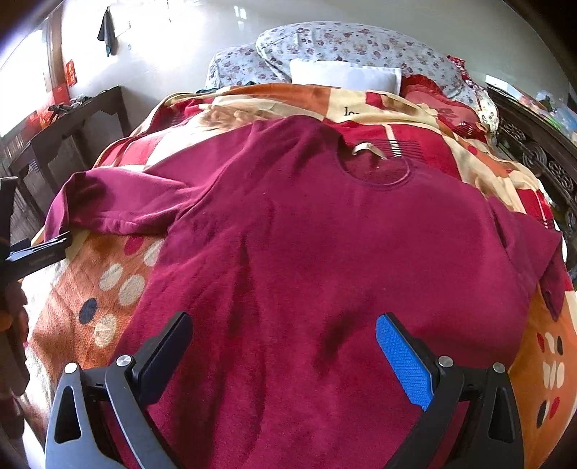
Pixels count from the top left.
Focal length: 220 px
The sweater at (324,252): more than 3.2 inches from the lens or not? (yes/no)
yes

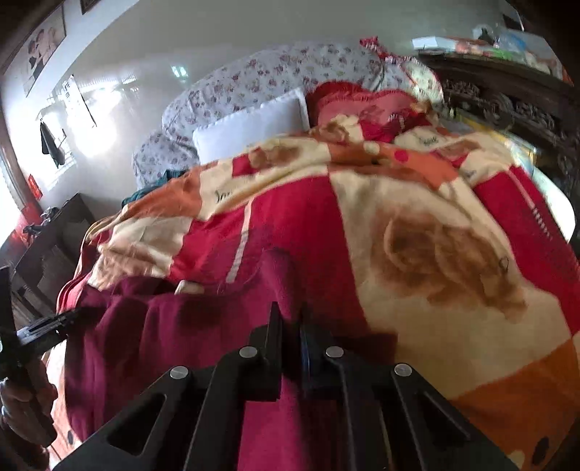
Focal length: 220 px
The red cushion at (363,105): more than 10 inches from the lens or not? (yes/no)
yes

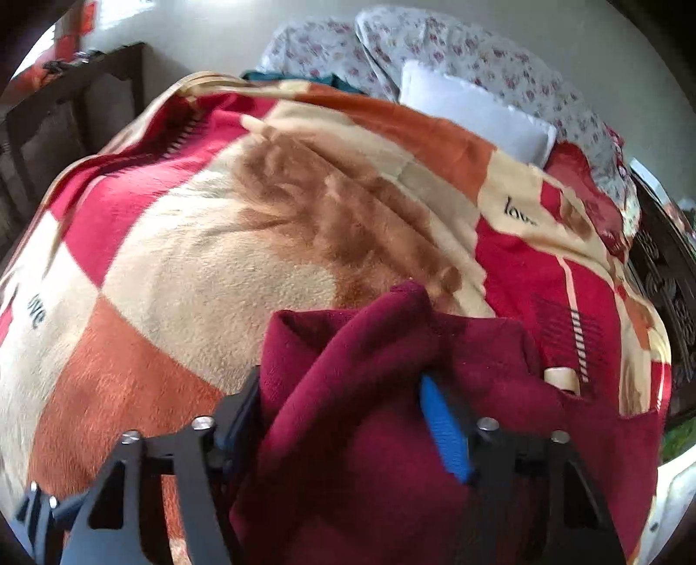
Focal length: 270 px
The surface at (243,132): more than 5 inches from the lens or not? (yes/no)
yes

